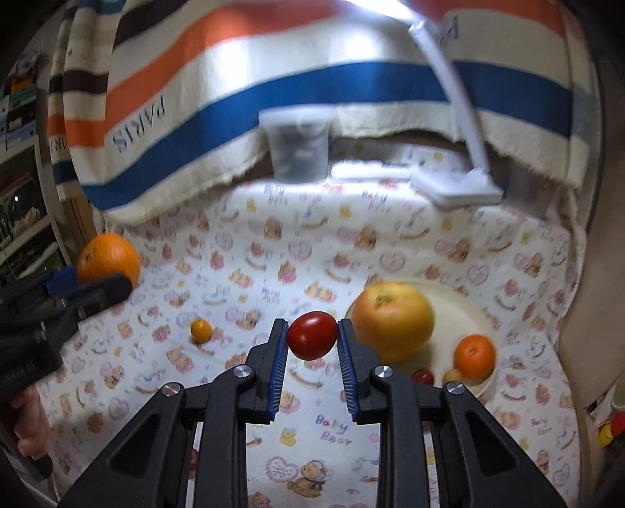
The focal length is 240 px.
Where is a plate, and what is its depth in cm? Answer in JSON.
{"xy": [459, 318], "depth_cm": 27.3}
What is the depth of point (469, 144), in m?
0.245
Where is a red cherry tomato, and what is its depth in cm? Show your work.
Location: (311, 335)
Edge pixels: (302, 315), (324, 355)
Size in the image = sqrt((324 - 302)^2 + (355 - 315)^2) = 46 px
Physical size ≈ 2.3 cm
Distance = focal length * physical size / size in the image = 240 * 2.3 / 46 = 12.0 cm
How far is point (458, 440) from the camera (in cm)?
4.4
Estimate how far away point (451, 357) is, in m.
0.230
